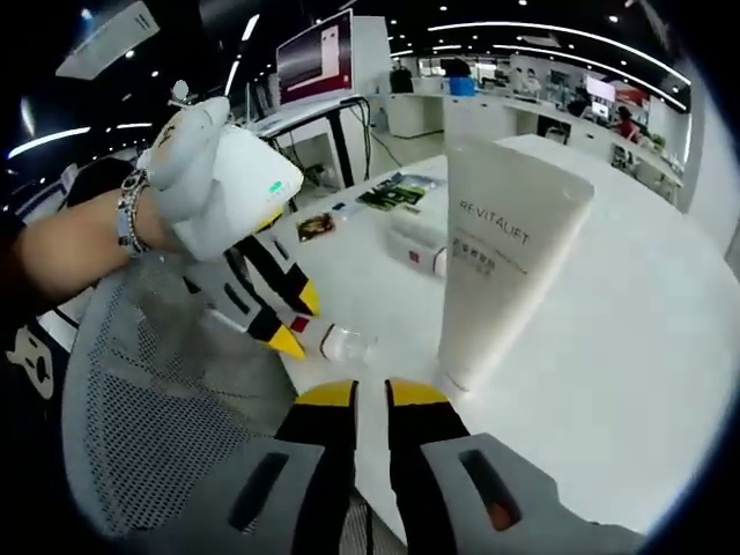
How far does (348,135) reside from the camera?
1.788 metres

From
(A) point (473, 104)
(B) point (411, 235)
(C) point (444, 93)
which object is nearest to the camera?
(B) point (411, 235)

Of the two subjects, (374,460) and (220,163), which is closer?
(220,163)

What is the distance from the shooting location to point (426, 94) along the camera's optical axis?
99.00 inches

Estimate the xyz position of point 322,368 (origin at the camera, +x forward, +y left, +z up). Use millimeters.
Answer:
(218, 48, -91)

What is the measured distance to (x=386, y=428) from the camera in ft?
0.553

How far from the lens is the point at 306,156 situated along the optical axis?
2.099 metres

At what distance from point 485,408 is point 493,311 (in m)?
0.126

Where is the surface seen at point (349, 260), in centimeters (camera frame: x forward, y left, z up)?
(32.4, 3.0, 1.6)

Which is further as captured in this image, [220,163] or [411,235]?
[411,235]

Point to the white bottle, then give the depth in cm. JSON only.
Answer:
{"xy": [341, 343], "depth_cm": 18.8}

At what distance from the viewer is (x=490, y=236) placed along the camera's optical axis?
8.3 cm

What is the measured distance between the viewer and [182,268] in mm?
121

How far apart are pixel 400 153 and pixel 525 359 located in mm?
3068

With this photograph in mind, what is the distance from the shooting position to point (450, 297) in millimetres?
121

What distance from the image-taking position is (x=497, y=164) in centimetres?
6.7

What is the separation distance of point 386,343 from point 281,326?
0.329 ft

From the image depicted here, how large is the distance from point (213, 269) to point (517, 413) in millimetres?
256
